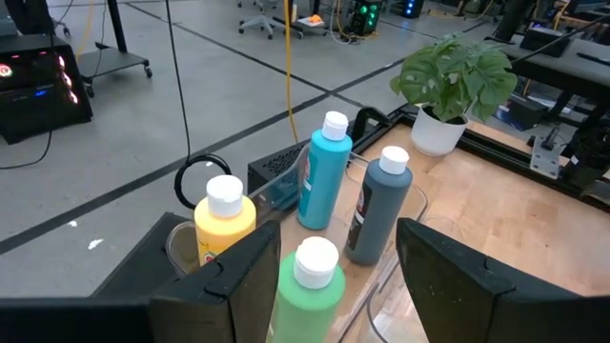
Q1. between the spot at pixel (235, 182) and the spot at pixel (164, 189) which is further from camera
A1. The spot at pixel (164, 189).

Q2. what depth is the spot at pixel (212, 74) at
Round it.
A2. Around 2.9 meters.

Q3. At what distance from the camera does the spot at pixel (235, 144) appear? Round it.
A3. Around 2.1 meters.

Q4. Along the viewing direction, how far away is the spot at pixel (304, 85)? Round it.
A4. Around 3.0 meters.

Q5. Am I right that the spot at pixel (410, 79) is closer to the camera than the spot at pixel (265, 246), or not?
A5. No.

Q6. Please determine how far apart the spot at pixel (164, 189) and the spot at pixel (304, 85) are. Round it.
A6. Around 1.8 meters.

